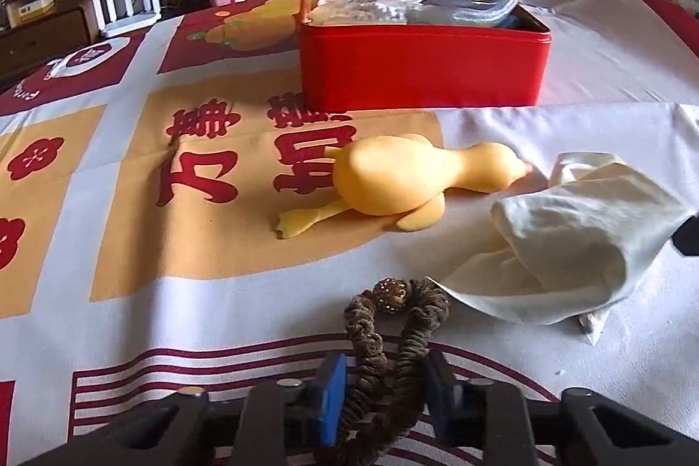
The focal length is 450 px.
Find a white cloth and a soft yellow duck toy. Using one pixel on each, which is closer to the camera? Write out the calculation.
White cloth: at (583, 240), depth: about 16.1 cm
Soft yellow duck toy: at (380, 175), depth: about 20.4 cm
Comparison: 16.1 < 20.4
Closer: white cloth
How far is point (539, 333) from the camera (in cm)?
18.1
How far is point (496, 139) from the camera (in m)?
0.278
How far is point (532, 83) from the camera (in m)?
0.303
